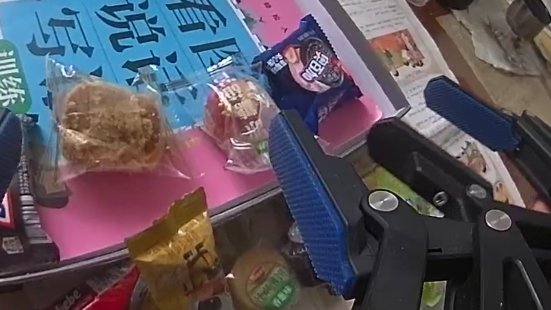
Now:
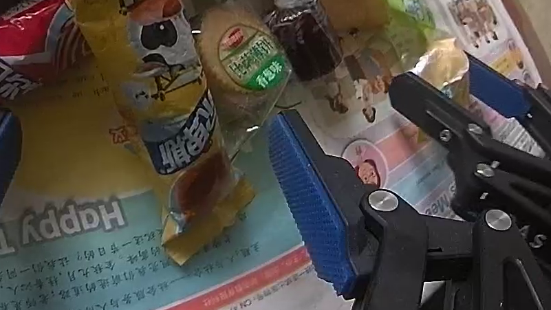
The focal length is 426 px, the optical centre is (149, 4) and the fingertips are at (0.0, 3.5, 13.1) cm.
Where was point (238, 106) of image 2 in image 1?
out of view
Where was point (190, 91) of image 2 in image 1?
out of view
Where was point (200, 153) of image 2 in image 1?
out of view
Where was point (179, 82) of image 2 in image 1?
out of view
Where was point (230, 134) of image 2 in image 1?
out of view
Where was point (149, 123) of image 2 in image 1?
out of view
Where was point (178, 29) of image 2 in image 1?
[222, 300]
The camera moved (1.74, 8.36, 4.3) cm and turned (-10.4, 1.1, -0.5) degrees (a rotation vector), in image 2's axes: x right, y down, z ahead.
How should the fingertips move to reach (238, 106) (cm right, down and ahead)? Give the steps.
Same point in image 1: out of view, so can't triangulate
Depth ≈ 13.3 cm
Right of the camera ≈ 2.9 cm
Down from the camera ≈ 3.3 cm
From the fingertips = (right, down, depth) - fingertips = (2.9, 3.3, 13.3) - (0.0, 3.5, 13.1) = (2.9, -0.2, 0.2) cm
Between the fingers? maybe
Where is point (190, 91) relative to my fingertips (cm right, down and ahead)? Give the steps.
Same point in image 1: out of view, so can't triangulate
Depth ≈ 11.2 cm
Right of the camera = (x - centre x) × depth / focal length = (190 - 149) × 11.2 / 426 = 1.1 cm
Down from the camera = (y - centre y) × depth / focal length = (91 - 4) × 11.2 / 426 = 2.3 cm
From the fingertips = (right, down, depth) - fingertips = (1.1, 2.3, 11.2) - (0.0, 3.5, 13.1) = (1.1, -1.2, -1.9) cm
Between the fingers? maybe
